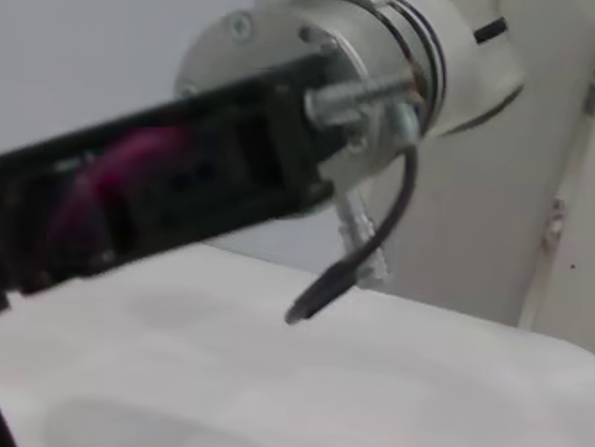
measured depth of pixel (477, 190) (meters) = 1.82
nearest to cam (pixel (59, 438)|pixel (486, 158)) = pixel (59, 438)
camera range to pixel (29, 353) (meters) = 0.55
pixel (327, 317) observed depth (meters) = 0.70
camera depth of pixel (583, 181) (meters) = 1.80
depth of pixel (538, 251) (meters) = 1.89
